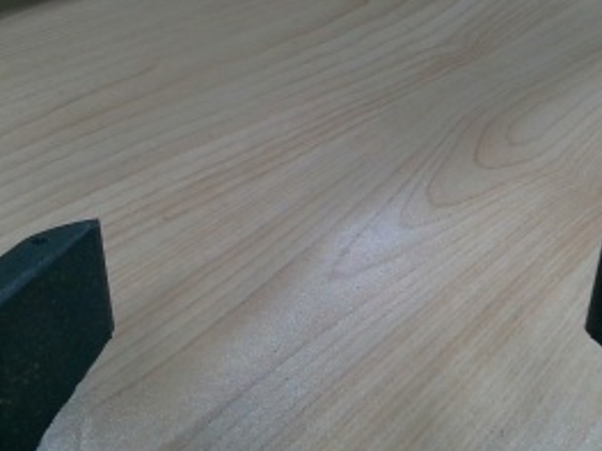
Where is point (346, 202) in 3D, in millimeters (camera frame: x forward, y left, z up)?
(172, -16, 8)

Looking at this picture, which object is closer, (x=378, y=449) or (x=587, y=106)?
(x=378, y=449)

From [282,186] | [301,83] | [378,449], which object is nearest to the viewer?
[378,449]

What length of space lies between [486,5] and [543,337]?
22.5 cm

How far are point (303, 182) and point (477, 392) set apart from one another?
0.088m

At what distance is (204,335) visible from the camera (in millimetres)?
134

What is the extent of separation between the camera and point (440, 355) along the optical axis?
136mm

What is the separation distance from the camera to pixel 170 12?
0.257 metres

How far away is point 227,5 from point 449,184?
0.165 meters

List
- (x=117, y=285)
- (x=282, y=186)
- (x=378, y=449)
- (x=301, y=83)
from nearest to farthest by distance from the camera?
(x=378, y=449) < (x=117, y=285) < (x=282, y=186) < (x=301, y=83)

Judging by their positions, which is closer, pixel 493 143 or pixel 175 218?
pixel 175 218

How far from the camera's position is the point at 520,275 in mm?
157

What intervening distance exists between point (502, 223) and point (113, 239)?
128 mm

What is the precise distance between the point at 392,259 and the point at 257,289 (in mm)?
43

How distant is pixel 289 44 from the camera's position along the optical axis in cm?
24.3

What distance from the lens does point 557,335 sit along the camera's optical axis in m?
0.143

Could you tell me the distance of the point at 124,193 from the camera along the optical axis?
16.6cm

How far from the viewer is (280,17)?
262 mm

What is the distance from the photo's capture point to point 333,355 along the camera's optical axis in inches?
5.25

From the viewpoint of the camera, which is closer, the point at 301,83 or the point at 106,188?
the point at 106,188

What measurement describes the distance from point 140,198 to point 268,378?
0.251 feet

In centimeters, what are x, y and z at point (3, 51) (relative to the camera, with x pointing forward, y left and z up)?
(22.1, 13.5, 7.9)

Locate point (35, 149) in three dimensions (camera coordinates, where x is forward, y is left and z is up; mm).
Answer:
(178, 96, 27)
